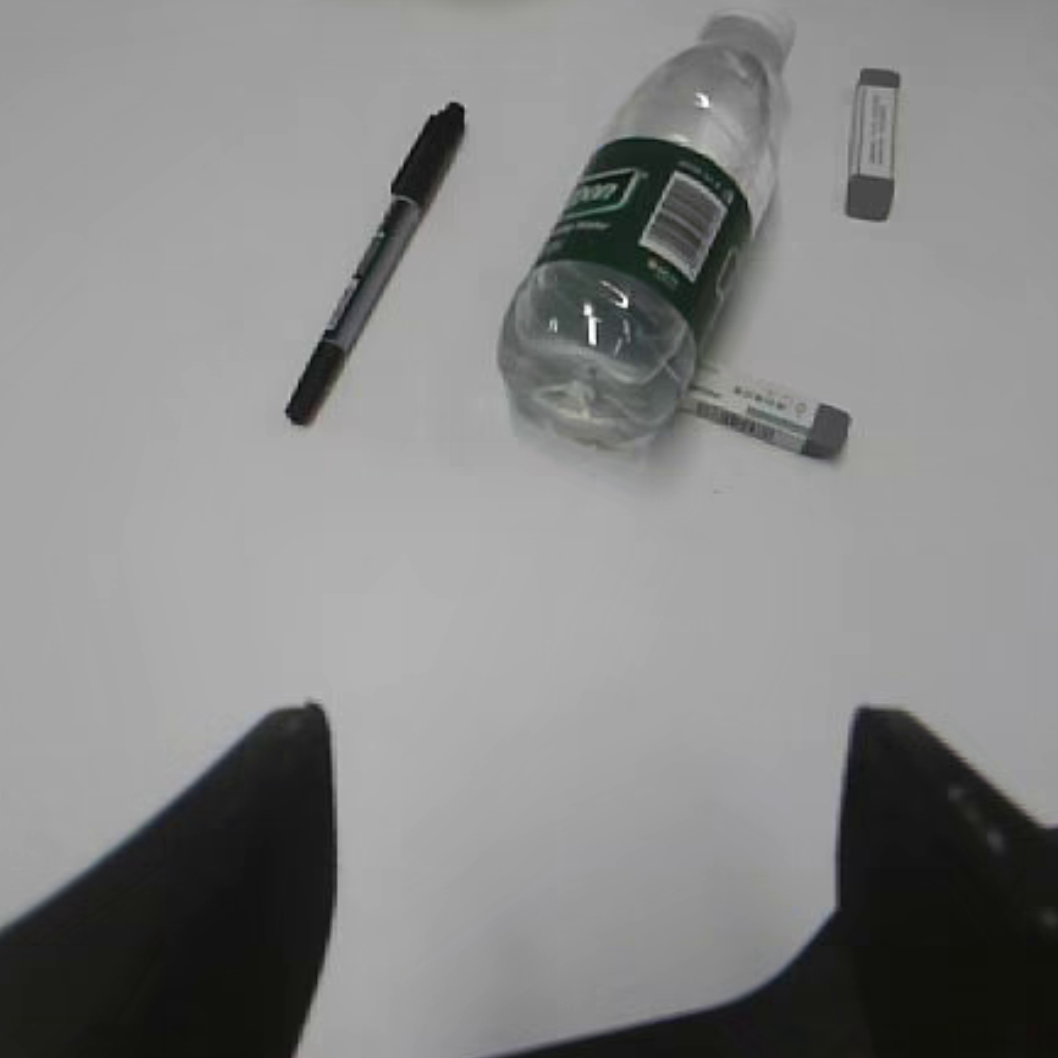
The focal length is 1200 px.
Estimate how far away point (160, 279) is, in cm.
40.9
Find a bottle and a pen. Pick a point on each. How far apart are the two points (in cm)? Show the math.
Bottle: pixel (648, 272), depth ≈ 34.6 cm
Pen: pixel (377, 257), depth ≈ 40.6 cm
Offset in the image plane ≈ 8.8 cm
Depth offset = 40.6 − 34.6 = 6.0 cm
Distance = √(offset in the image plane² + depth offset²) = √(8.8² + 6.0²) = 10.7 cm
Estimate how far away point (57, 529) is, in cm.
36.3
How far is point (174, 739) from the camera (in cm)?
33.3
